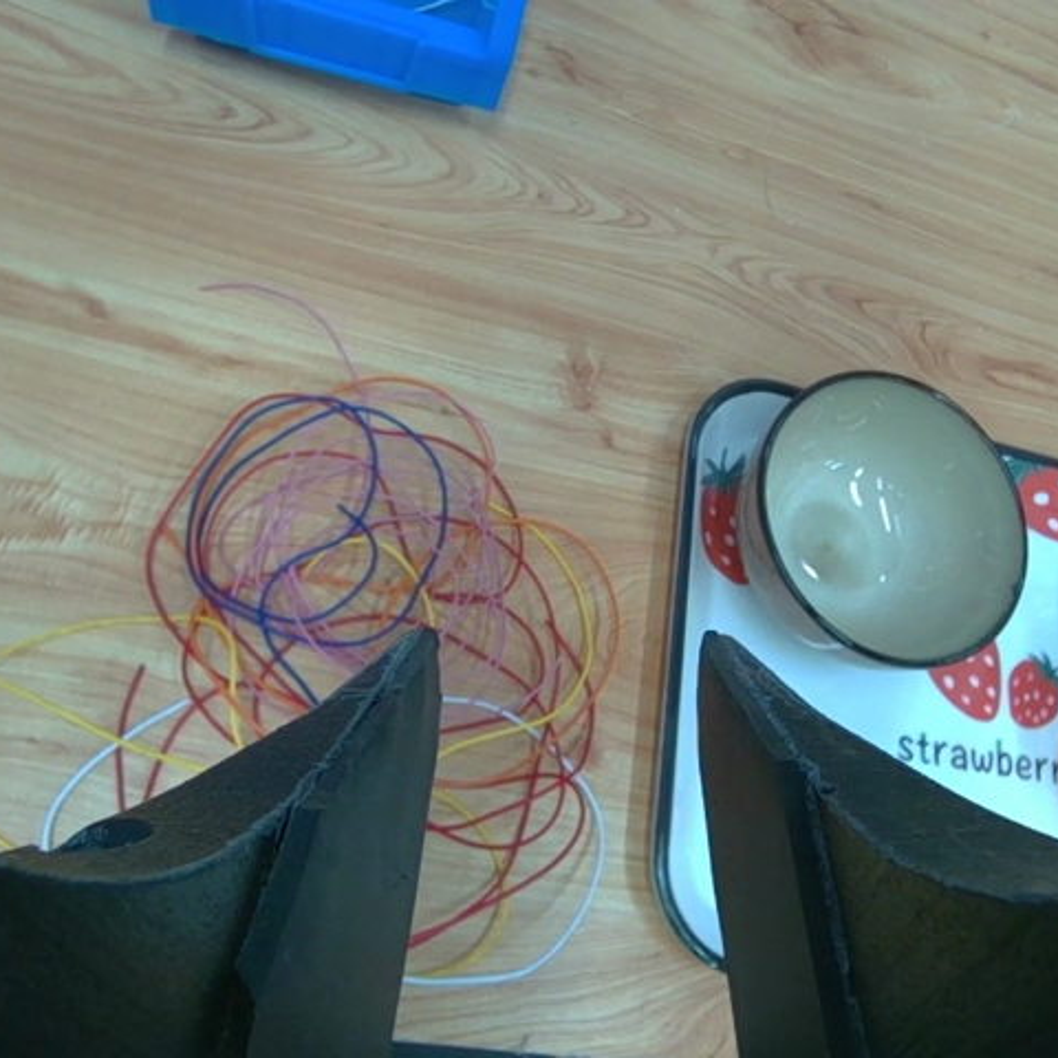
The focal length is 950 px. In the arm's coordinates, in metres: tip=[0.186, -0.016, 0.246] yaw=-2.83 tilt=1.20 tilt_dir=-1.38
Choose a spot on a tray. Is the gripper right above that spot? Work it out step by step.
Tray: pixel (679, 849)
Where the gripper would land: (384, 765)
Offset right in the image: about 0.123 m
Offset up in the image: about -0.030 m
Image right, in the arm's axes = (cos(yaw), sin(yaw)) = (cos(-2.83), sin(-2.83)) = (-0.952, -0.307)
Image up, in the arm's axes = (-sin(yaw), cos(yaw)) = (0.307, -0.952)
Move = offset right * image right + offset up * image up = 0.123 * (-0.952, -0.307) + (-0.030) * (0.307, -0.952) = (-0.126, -0.009) m
Goal = tip + move = (0.186, -0.016) + (-0.126, -0.009) = (0.060, -0.025) m
Distance to move = sqrt((-0.126)^2 + (-0.009)^2) = 0.126 m
Lined up (within 0.02 m)? 0.126 >= 0.02, so no
